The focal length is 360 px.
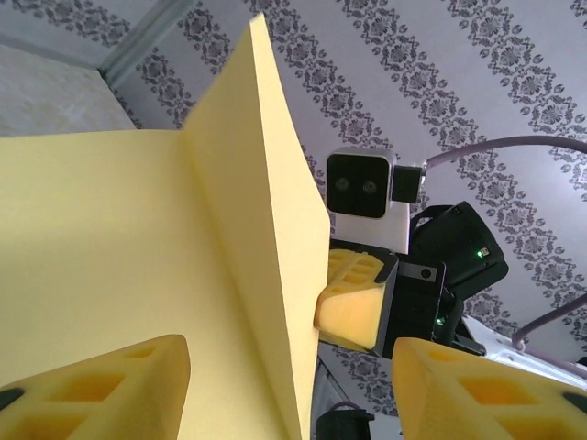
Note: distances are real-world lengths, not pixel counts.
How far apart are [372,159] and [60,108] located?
54.5 cm

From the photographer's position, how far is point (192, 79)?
752mm

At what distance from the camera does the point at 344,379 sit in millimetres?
768

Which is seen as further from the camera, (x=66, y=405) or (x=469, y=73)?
(x=469, y=73)

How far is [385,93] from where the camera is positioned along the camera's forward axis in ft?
2.15

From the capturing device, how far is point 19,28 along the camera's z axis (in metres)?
0.57

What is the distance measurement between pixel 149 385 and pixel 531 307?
0.77 meters

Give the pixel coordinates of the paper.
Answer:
(137, 257)

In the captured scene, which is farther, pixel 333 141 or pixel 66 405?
pixel 333 141

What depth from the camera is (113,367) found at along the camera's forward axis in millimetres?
74

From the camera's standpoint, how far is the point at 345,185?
9.37 inches

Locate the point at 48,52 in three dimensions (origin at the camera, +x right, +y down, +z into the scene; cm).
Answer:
(-41.6, -29.6, 62.0)

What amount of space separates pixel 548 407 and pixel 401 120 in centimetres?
65.6

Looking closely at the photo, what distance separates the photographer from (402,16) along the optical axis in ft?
2.06

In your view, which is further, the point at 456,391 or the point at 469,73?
the point at 469,73

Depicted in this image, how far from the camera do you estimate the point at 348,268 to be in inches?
7.82

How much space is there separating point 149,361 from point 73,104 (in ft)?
2.14

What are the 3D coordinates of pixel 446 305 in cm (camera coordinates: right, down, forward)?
(13.3, 6.9, 30.1)
